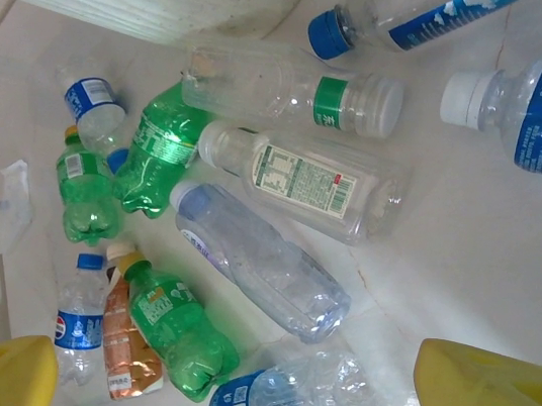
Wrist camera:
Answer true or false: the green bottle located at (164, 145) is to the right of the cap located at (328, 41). False
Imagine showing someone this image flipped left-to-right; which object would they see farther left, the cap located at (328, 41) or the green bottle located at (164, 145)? The cap
